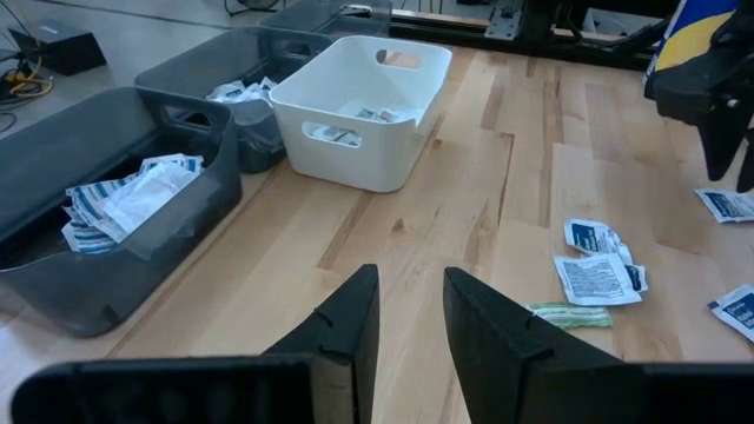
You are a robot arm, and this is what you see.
- Seen from the wrist camera, is moving the white packet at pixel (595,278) toward the dark bin at pixel (85,146) a move to the right or to the left?
- Left
- Given a maximum jaw aperture of 4 inches, is the white packet too wide to be grasped between the jaws? Write 1 for yes and 0 for no.
- 0
- Judging by the image, which way, down or up, should the dark bin at pixel (85,146) go to reach the white packet?
- Down
